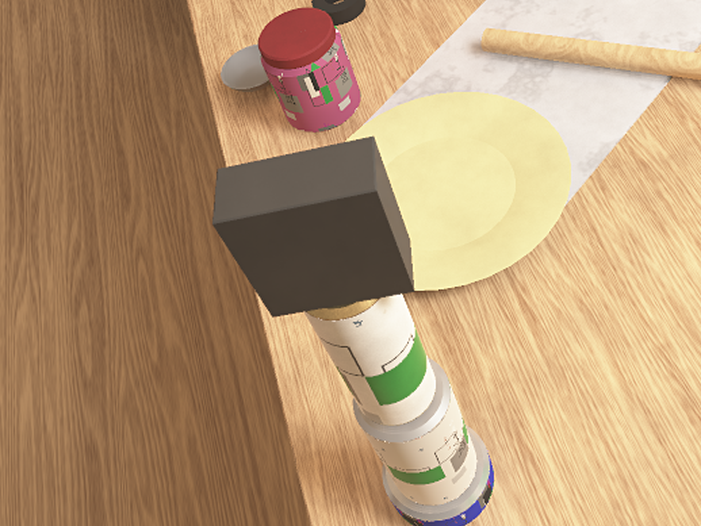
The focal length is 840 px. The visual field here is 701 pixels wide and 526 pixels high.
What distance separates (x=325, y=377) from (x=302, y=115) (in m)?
0.315

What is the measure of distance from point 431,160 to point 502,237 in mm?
136

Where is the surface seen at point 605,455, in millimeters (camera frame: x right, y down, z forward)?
(200, 150, 640)

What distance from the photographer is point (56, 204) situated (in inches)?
78.07

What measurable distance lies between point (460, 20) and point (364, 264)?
671 mm

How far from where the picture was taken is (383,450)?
1.799 feet

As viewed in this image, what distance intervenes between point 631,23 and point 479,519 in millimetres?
574

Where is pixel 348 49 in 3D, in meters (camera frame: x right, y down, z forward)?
(-0.002, -0.254, 1.023)

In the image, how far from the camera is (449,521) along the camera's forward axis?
24.36 inches

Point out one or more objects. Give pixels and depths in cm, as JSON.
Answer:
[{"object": "can", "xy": [426, 448], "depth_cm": 54.0}, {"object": "plate", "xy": [471, 181], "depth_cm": 83.7}, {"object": "hammer", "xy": [661, 61], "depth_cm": 84.0}]

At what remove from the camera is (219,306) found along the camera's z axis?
65.67 inches

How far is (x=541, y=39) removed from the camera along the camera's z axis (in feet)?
2.954

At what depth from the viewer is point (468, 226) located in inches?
31.67

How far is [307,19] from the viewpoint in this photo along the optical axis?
899 millimetres

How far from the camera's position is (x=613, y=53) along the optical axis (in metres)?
0.863
